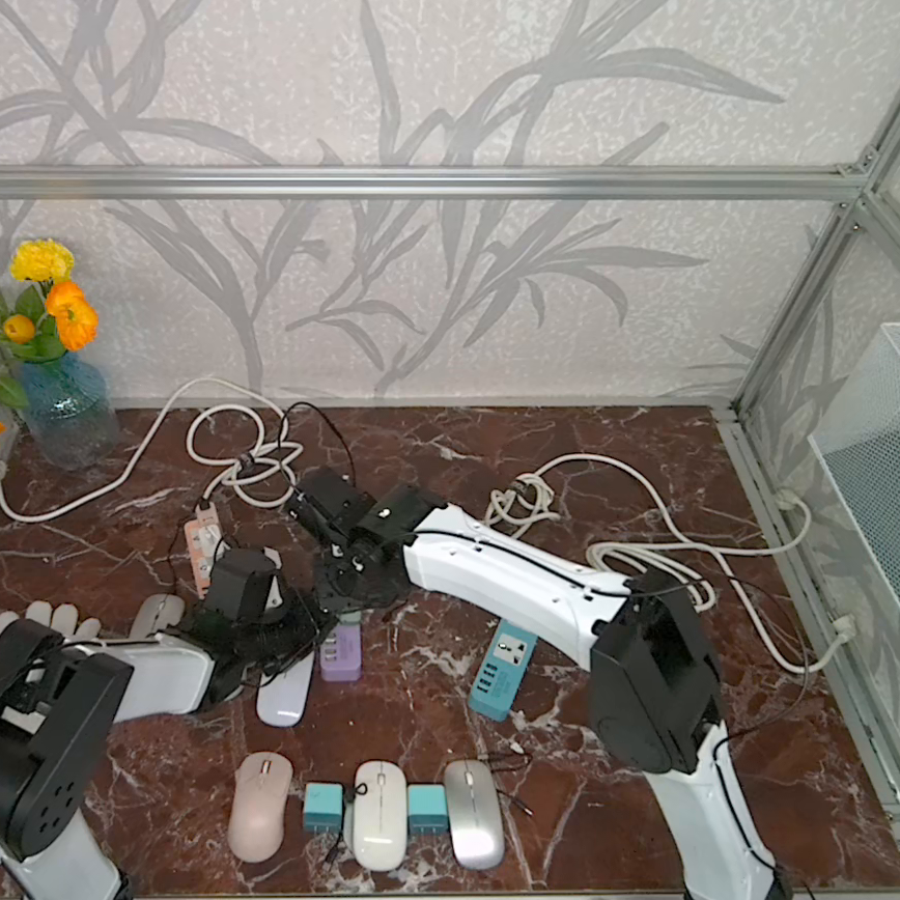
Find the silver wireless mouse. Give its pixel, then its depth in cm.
(473, 795), 82.7 cm
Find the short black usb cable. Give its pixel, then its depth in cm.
(500, 757), 87.4 cm
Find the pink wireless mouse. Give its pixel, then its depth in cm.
(262, 781), 82.8 cm
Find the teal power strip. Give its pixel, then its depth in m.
(495, 693), 0.895 m
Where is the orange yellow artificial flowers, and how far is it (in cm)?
(48, 315), 80.9 cm
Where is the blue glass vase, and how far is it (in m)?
(73, 423), 1.085 m
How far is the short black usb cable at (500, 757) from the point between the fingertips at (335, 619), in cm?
24.9
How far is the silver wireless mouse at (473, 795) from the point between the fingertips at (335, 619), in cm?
25.5
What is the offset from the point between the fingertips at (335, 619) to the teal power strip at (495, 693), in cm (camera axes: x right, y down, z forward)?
18.8, 7.7, -5.0
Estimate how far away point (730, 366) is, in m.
1.22
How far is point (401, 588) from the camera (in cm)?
67.2
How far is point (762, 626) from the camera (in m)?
0.97
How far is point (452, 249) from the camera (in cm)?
106.3
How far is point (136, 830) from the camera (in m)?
0.83
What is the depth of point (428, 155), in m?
0.96
